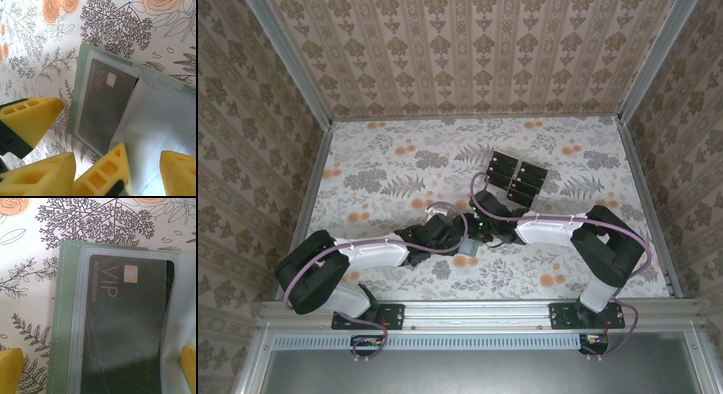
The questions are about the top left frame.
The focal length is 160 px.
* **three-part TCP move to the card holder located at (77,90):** 4.1 centimetres left, 0.7 centimetres up and 8.7 centimetres forward.
